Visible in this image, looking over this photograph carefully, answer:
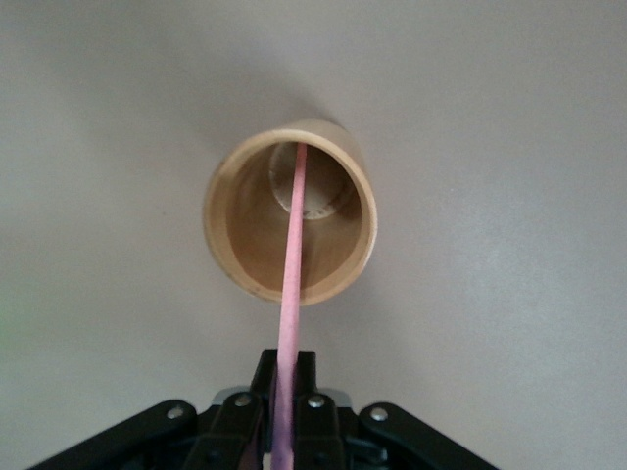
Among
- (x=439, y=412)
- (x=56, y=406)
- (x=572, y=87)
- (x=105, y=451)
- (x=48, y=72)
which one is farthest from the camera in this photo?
(x=56, y=406)

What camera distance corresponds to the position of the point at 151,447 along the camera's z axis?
0.320 ft

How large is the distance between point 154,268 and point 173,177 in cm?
8.3

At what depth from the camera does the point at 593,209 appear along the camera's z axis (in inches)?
10.83

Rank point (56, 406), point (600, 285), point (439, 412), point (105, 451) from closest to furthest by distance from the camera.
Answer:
point (105, 451), point (600, 285), point (439, 412), point (56, 406)

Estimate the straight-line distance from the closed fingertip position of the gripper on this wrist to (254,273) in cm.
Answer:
5.0

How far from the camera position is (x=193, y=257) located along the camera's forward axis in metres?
0.314

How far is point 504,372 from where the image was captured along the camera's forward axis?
329mm

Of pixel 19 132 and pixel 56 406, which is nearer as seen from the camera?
pixel 19 132

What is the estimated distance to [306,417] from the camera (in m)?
0.109

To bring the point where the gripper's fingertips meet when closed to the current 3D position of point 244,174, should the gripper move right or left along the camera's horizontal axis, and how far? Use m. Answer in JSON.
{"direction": "left", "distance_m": 0.028}

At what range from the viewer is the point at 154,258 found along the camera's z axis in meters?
0.318

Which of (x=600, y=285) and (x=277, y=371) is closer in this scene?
(x=277, y=371)

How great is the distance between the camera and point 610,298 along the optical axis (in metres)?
0.298

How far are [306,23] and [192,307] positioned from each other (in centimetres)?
24.1

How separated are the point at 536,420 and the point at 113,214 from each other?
1.355 ft

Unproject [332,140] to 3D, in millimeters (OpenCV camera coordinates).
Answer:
(8, -44, 173)

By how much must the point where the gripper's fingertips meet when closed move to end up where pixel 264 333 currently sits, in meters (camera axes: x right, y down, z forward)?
(-0.035, 0.026, 0.170)

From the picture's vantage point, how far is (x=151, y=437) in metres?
0.100

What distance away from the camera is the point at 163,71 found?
0.266m

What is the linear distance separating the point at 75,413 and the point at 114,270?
180mm

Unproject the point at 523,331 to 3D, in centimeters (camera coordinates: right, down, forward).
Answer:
(17.3, 7.9, 31.4)

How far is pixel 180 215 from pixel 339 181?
13.2 centimetres

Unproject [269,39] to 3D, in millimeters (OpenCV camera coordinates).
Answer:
(-31, -133, 254)

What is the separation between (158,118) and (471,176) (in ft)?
0.765

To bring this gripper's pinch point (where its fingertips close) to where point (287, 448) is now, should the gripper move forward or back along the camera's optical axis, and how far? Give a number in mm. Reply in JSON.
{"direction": "back", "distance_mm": 42}
